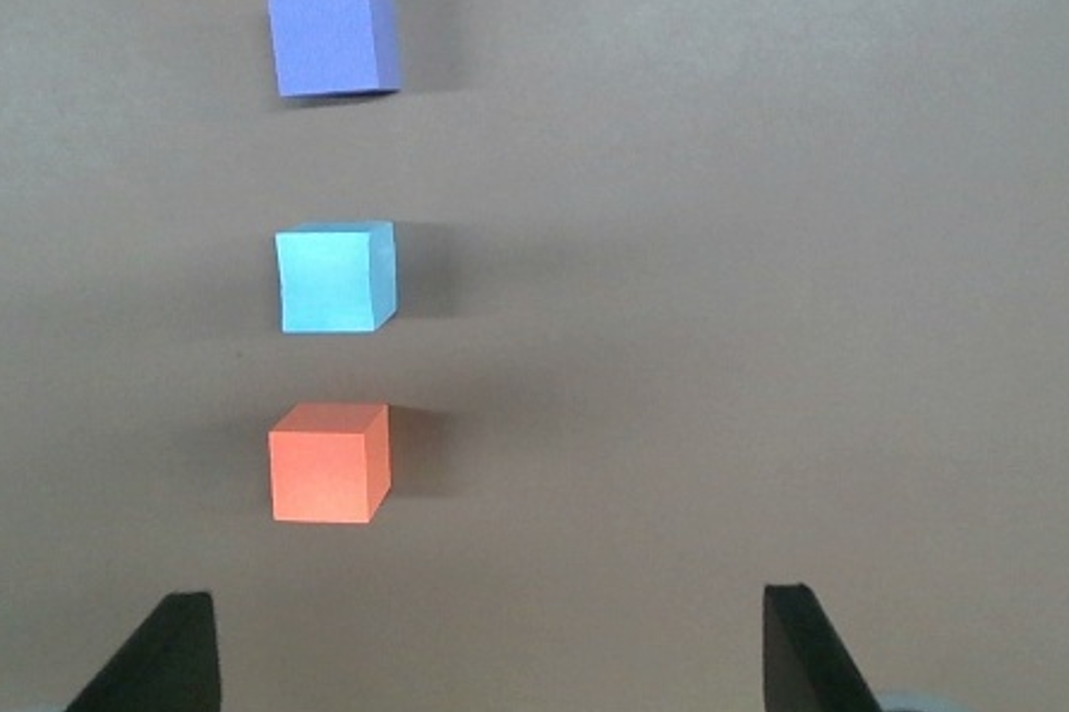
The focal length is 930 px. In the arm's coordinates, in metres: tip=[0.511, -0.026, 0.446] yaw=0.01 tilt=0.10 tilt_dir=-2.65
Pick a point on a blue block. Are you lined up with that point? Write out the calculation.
Blue block: at (336, 262)
Spot straight below the gripper: (591, 245)
Gap right in the image ≈ -0.148 m
Gap up in the image ≈ -0.002 m
Image right, in the arm's axes = (cos(yaw), sin(yaw)) = (cos(0.01), sin(0.01)) = (1.000, 0.010)
Image up, in the arm's axes = (-sin(yaw), cos(yaw)) = (-0.010, 1.000)
Move = gap right * image right + gap up * image up = -0.148 * (1.000, 0.010) + (-0.002) * (-0.010, 1.000) = (-0.148, -0.003) m
Goal = tip + move = (0.511, -0.026) + (-0.148, -0.003) = (0.363, -0.029) m
Distance to move = sqrt((-0.148)^2 + (-0.003)^2) = 0.148 m
Lined up (within 0.02 m)? 0.148 >= 0.02, so no
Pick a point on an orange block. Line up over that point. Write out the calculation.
Orange block: at (331, 451)
Spot straight below the gripper: (591, 245)
Gap right in the image ≈ -0.160 m
Gap up in the image ≈ -0.122 m
Image right, in the arm's axes = (cos(yaw), sin(yaw)) = (cos(0.01), sin(0.01)) = (1.000, 0.010)
Image up, in the arm's axes = (-sin(yaw), cos(yaw)) = (-0.010, 1.000)
Move = gap right * image right + gap up * image up = -0.160 * (1.000, 0.010) + (-0.122) * (-0.010, 1.000) = (-0.159, -0.124) m
Goal = tip + move = (0.511, -0.026) + (-0.159, -0.124) = (0.352, -0.150) m
Distance to move = sqrt((-0.159)^2 + (-0.124)^2) = 0.202 m
Lined up to begin with (within 0.02 m)? 0.202 >= 0.02, so no
